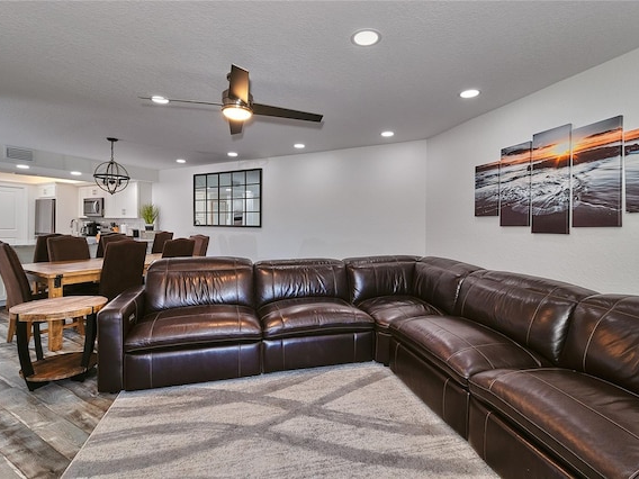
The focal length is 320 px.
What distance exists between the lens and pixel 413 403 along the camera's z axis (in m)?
2.31

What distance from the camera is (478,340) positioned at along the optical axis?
2.14 metres

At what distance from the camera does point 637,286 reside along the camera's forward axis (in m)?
2.28

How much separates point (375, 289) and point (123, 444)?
8.22 ft

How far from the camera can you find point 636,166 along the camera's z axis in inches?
88.6

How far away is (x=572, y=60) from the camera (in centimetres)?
244

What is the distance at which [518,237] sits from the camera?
3.27 m

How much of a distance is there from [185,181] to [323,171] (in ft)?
11.4

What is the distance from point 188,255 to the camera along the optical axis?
4691mm

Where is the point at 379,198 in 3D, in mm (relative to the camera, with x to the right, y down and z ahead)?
(967, -659, 5144)

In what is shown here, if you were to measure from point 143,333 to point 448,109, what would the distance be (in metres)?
3.68

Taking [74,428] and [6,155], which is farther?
[6,155]

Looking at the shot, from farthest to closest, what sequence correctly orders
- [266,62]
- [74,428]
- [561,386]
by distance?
[266,62] > [74,428] > [561,386]

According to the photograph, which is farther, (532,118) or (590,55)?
(532,118)

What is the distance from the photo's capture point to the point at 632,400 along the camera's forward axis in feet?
4.67

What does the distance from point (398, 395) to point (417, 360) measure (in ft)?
1.02

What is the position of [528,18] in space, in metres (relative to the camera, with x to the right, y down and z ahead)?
(1.27, -1.35, 1.94)

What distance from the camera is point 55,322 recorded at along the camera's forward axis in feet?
10.5

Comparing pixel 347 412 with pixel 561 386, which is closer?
pixel 561 386

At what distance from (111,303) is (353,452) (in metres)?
2.13

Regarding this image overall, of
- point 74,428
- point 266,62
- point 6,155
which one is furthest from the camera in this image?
point 6,155

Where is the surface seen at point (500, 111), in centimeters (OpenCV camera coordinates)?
(197, -139, 348)

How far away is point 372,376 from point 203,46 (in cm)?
288
